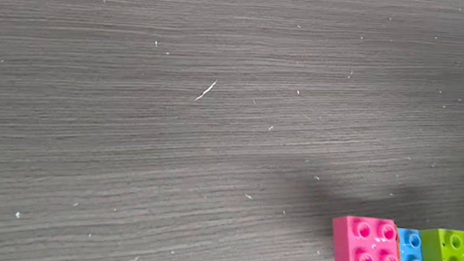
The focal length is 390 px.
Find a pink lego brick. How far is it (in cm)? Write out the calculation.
Location: (364, 239)
Opposite edges: (334, 248), (399, 248)
Size in the image = 399 - 334 = 65 px
Real size ≈ 4.2 cm
Distance = focal length · real size / size in the image = 390 · 4.2 / 65 = 25.2 cm
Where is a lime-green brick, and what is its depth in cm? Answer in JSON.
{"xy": [451, 249], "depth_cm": 26.4}
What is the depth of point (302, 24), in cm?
37.8
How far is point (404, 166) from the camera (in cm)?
34.8
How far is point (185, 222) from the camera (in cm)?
28.8
